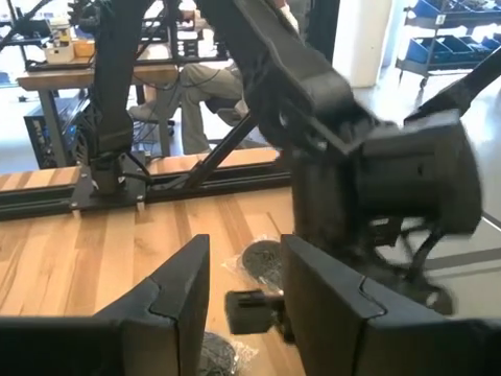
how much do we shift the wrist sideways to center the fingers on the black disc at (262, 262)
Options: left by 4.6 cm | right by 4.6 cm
right by 4.6 cm
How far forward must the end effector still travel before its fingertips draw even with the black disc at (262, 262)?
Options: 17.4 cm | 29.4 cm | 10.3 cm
29.4 cm
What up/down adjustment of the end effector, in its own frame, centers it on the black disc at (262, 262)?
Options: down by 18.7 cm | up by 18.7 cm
down by 18.7 cm
